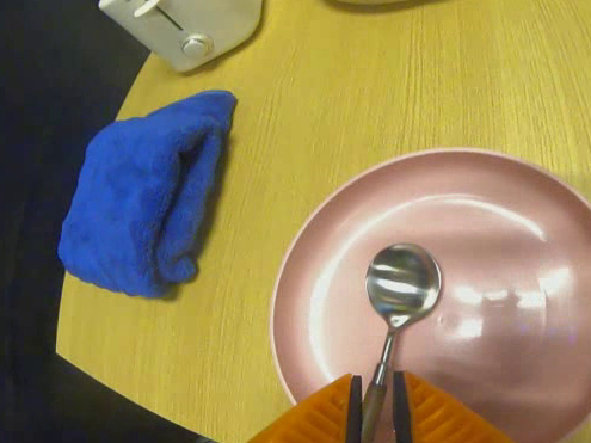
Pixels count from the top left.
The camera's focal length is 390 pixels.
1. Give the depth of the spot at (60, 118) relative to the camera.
59.0 cm
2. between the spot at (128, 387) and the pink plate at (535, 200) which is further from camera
The spot at (128, 387)
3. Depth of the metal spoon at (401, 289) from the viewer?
21.1 cm
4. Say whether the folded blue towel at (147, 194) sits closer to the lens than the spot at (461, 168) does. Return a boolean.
False
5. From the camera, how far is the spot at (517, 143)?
21.6 cm
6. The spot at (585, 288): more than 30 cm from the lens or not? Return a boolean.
False
